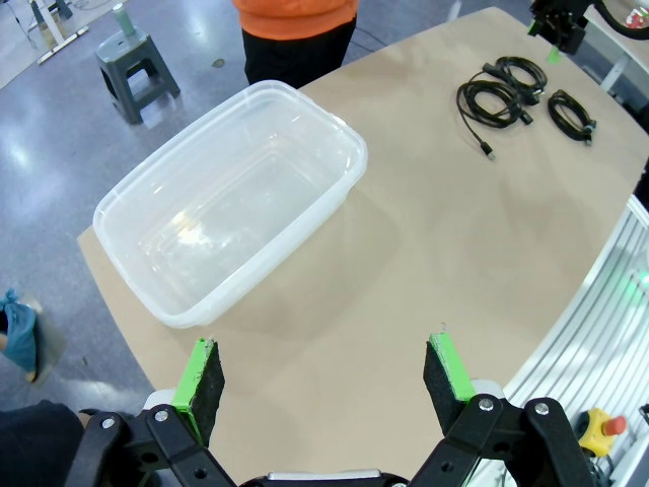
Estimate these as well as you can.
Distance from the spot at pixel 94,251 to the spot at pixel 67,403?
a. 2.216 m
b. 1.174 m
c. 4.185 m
b. 1.174 m
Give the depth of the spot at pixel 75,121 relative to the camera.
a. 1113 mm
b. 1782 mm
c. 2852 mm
b. 1782 mm
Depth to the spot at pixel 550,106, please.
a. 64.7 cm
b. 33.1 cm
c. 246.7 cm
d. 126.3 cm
a. 64.7 cm
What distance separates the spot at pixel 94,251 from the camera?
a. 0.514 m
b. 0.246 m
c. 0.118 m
a. 0.514 m
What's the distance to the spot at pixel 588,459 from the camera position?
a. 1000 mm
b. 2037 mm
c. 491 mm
c. 491 mm
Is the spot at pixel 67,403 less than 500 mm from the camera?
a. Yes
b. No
b. No
